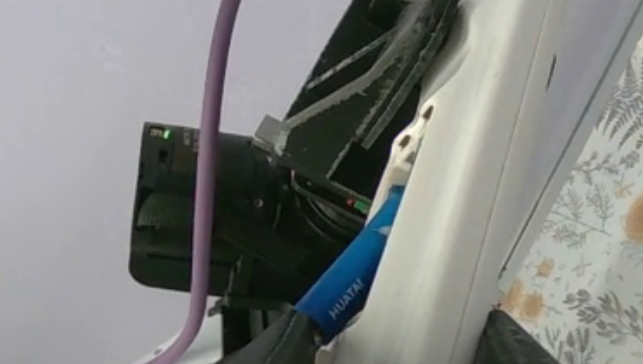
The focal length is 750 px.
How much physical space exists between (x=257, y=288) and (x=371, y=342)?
0.215 m

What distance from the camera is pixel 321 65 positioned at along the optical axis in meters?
0.251

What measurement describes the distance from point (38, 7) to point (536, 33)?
563mm

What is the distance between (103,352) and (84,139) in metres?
0.209

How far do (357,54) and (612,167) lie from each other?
483mm

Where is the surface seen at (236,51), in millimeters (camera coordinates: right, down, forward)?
(-73, -116, 690)

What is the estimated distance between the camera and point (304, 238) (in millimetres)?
343

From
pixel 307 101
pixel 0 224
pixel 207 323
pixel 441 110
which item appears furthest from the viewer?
pixel 0 224

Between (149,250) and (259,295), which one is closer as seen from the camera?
(149,250)

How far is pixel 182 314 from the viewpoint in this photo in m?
0.744

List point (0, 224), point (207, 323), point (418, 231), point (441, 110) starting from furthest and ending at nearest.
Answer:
point (0, 224), point (207, 323), point (441, 110), point (418, 231)

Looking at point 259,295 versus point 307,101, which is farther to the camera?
point 259,295

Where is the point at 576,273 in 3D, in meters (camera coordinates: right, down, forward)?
(0.223, 0.079, 0.633)

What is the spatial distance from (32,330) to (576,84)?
1.879 feet

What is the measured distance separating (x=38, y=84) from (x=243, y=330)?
378 millimetres

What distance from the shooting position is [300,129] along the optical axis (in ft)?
0.745

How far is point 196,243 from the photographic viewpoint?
0.318 m

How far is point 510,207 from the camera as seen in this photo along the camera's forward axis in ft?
0.460

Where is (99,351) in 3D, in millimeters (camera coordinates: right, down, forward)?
(-211, 164, 736)

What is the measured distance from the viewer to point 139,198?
32.0 centimetres

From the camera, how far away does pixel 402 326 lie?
0.133 m

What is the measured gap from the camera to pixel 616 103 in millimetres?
671

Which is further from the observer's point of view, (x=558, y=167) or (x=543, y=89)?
(x=558, y=167)
